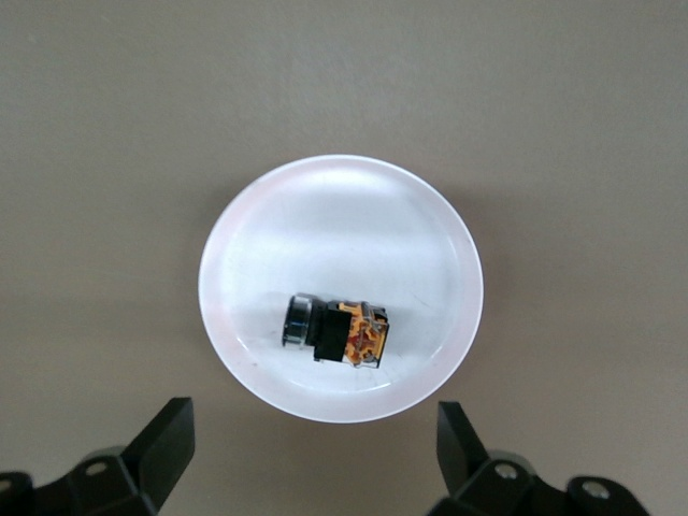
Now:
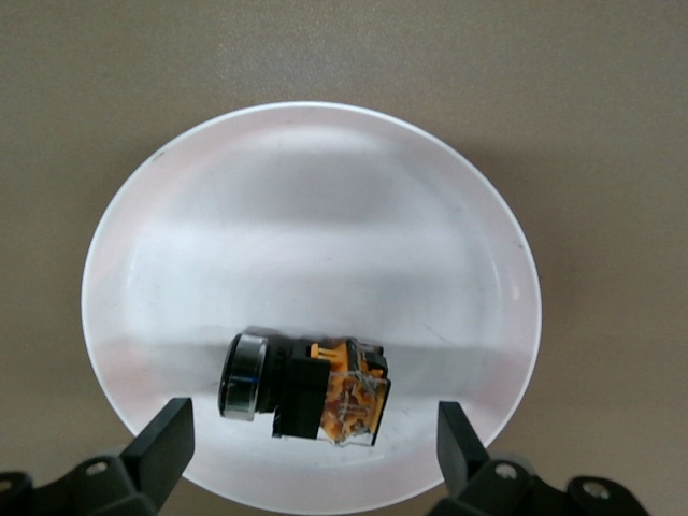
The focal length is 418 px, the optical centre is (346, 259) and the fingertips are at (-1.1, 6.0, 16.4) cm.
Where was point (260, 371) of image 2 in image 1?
[308, 319]
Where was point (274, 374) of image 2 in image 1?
[317, 319]
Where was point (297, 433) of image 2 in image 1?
[329, 358]
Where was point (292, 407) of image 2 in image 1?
[327, 341]
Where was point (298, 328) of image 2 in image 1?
[330, 295]
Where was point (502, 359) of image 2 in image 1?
[461, 317]
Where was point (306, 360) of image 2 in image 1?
[336, 311]
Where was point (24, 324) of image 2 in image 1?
[152, 288]
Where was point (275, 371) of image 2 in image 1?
[317, 318]
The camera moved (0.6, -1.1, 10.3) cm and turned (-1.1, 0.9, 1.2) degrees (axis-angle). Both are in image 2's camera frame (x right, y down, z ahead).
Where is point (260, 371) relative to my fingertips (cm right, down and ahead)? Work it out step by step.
In image 1: (308, 319)
Lens distortion: small
With the camera's turn undone = (308, 319) rotated by (1.1, -0.9, -1.2) degrees = (303, 312)
Shift in y = 312 - 371 = -59 px
Pixels from centre = 312 - 259 = 53 px
Depth = (focal length · move down - pixels from centre · move ahead) / shift = (418 · (-1.1) - 53 · 10.3) / (-59) = (-459.8 - 545.9) / (-59) = -1005.7 / (-59) = 17.0 cm
Right of the camera = (x - centre x) · depth / focal length = (260 - 346) · 17.0 / 418 = -3.5 cm
Down from the camera = (y - centre y) · depth / focal length = (371 - 259) · 17.0 / 418 = 4.6 cm
From the fingertips = (right, down, depth) - fingertips = (-3.5, 4.6, 17.0) - (-1.1, 6.0, 16.4) = (-2.4, -1.4, 0.6) cm
Would closing now pinch that exact spot? maybe
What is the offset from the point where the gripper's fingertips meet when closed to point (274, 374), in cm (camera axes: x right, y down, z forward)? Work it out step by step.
In image 1: (317, 319)
Lens distortion: small
With the camera's turn undone = (317, 319) rotated by (1.1, -0.9, -1.2) degrees = (312, 312)
Shift in y = 312 - 374 = -62 px
Pixels from centre = 312 - 259 = 53 px
Depth = (focal length · move down - pixels from centre · move ahead) / shift = (418 · (-1.1) - 53 · 10.3) / (-62) = (-459.8 - 545.9) / (-62) = -1005.7 / (-62) = 16.2 cm
Right of the camera = (x - centre x) · depth / focal length = (274 - 346) · 16.2 / 418 = -2.8 cm
Down from the camera = (y - centre y) · depth / focal length = (374 - 259) · 16.2 / 418 = 4.5 cm
From the fingertips = (right, down, depth) - fingertips = (-2.8, 4.5, 16.2) - (-1.1, 6.0, 16.4) = (-1.7, -1.5, -0.2) cm
Would closing now pinch that exact spot? maybe
